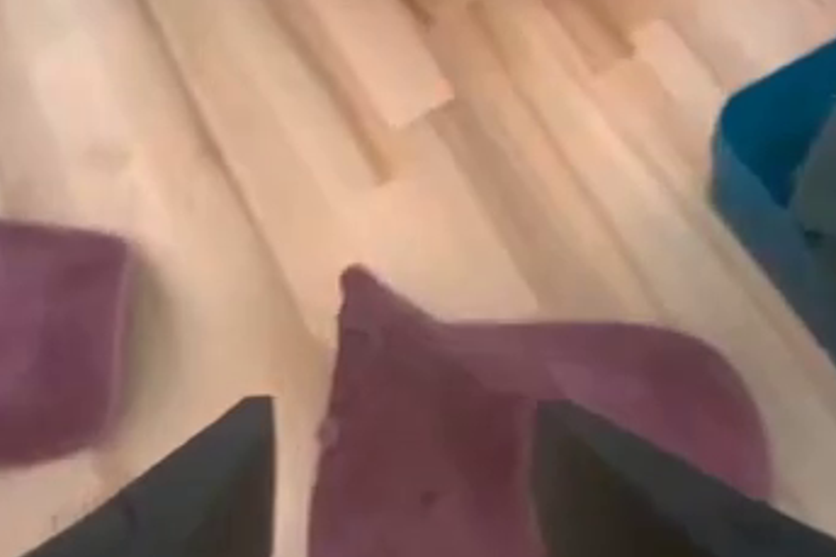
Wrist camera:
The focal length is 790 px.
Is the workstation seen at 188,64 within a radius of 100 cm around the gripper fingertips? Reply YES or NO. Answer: YES.
